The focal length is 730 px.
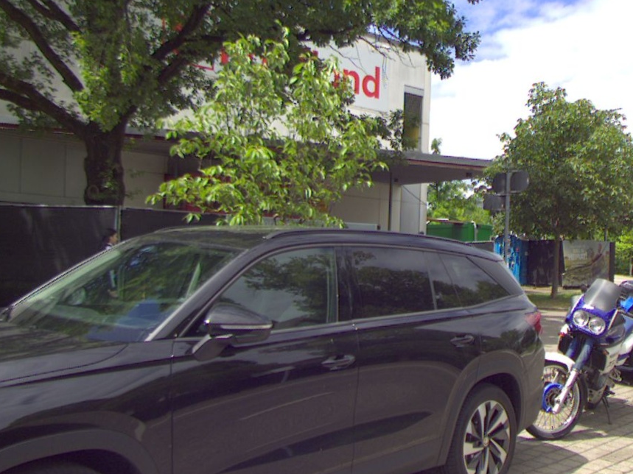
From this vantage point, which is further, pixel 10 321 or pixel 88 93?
pixel 88 93

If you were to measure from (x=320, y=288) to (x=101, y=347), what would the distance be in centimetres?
270

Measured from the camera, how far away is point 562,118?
21.7m

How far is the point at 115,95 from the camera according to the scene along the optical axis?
36.7 ft

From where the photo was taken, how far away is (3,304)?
163 inches

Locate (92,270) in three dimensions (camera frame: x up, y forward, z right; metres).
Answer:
(-0.19, 4.41, -1.30)

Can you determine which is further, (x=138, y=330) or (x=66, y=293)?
(x=66, y=293)

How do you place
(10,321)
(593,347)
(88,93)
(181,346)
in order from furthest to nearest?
1. (88,93)
2. (593,347)
3. (10,321)
4. (181,346)

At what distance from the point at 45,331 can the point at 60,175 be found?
22459 mm

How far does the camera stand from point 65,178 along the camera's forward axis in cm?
2430

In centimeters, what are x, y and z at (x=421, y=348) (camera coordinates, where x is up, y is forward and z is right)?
(-59, 398, 59)

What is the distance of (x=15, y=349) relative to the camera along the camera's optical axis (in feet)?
9.33

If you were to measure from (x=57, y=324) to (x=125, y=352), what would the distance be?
0.48 metres

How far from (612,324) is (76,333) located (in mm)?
4438

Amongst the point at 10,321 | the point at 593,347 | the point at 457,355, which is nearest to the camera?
the point at 10,321

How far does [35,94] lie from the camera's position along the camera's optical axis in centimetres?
1757

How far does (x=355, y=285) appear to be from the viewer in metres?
3.88

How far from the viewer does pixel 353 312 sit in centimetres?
391

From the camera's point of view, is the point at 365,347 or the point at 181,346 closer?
the point at 181,346

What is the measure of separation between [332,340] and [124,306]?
1570 mm

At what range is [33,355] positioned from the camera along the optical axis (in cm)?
271

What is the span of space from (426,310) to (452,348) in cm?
35

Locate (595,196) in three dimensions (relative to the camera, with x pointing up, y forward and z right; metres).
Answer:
(1.12, 20.69, 8.12)
